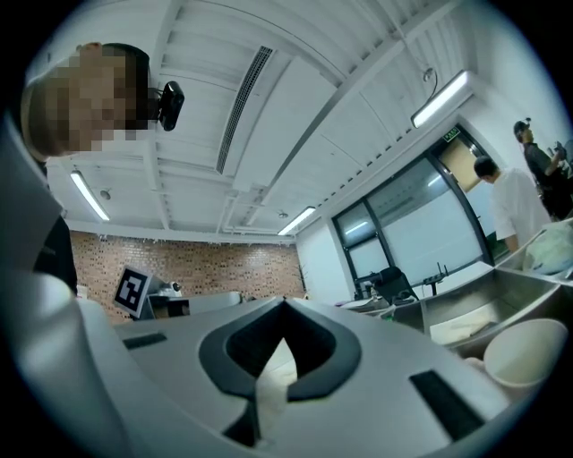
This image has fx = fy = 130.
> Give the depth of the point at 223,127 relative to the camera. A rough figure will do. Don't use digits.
One hundred thirty-two centimetres
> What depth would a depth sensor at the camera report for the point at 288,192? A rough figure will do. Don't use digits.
Two hundred sixty-seven centimetres
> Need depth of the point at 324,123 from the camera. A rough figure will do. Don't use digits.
One hundred thirty-six centimetres
